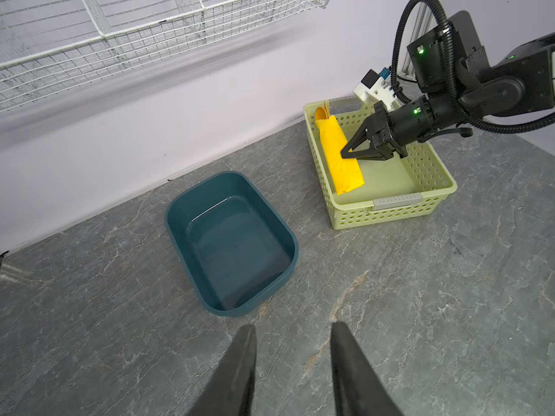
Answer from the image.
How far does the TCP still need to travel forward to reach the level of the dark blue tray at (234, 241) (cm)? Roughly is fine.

Still 31 cm.

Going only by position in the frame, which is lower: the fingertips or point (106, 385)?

In the frame, point (106, 385) appears lower than the fingertips.

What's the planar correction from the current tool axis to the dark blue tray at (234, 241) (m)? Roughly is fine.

You'd move 0.10 m left and 0.17 m down.

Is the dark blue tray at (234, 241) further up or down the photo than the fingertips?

The dark blue tray at (234, 241) is further up in the photo.

